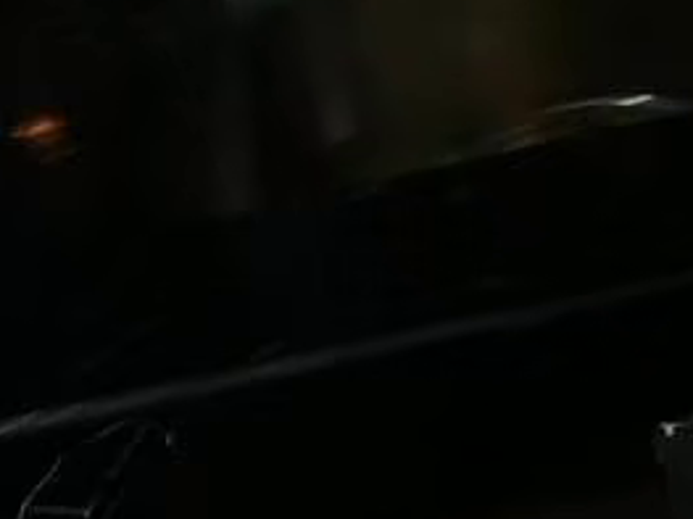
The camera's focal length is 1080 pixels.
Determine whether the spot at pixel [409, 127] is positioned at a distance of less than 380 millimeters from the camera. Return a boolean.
false
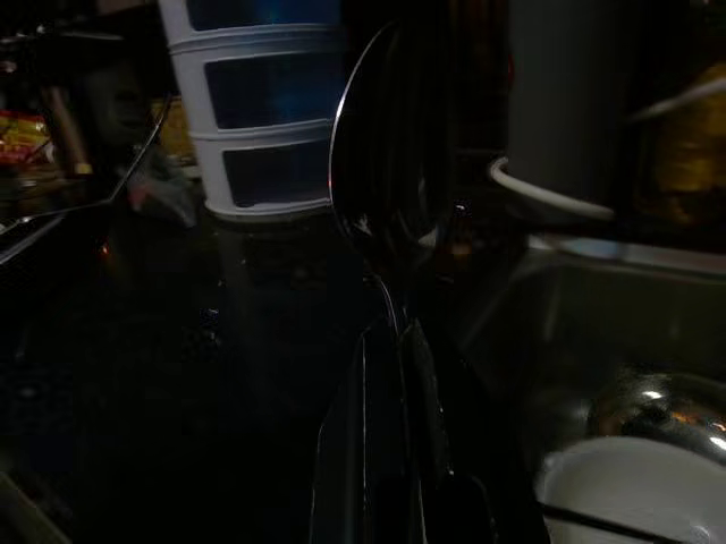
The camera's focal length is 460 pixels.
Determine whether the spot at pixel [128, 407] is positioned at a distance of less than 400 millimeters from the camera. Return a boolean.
true
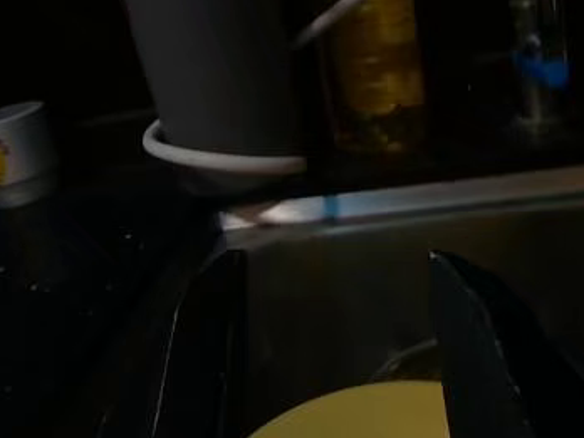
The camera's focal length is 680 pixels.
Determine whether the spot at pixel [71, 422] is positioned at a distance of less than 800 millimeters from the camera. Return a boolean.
true
